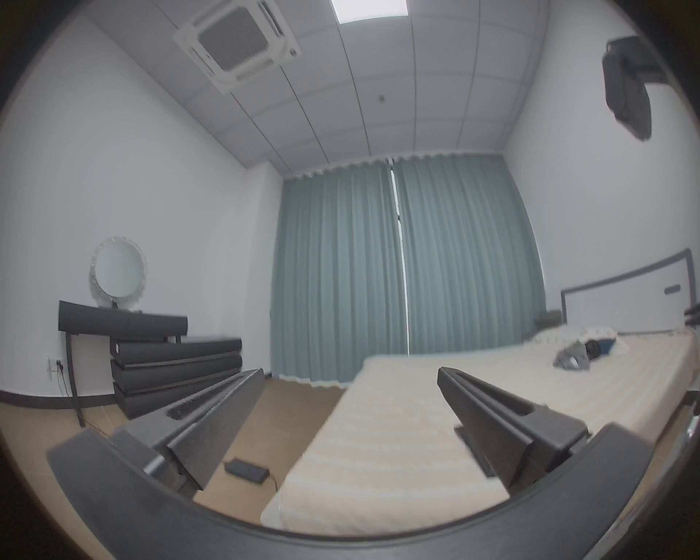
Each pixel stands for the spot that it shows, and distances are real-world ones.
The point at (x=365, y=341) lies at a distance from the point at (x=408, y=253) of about 1.1 m.
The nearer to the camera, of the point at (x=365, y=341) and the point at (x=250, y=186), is the point at (x=365, y=341).
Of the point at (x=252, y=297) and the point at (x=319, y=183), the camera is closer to the point at (x=252, y=297).
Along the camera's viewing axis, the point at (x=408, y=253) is 2.0 m out.
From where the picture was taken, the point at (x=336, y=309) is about 2.1 m away.
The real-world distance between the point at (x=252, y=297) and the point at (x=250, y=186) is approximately 1.5 m.
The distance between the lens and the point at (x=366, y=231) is 2.2 m.
